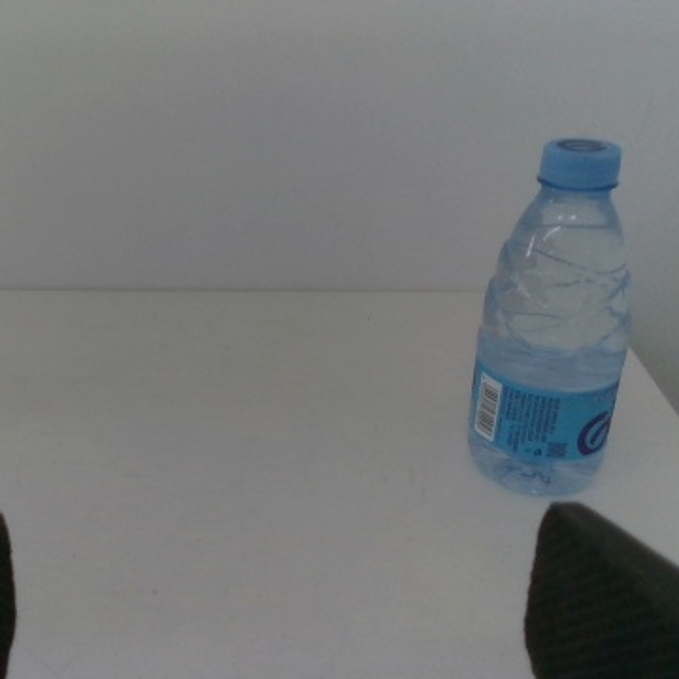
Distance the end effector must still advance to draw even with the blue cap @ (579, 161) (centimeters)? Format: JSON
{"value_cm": 25.4}
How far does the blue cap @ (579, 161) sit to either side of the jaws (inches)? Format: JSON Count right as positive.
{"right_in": 5.4}
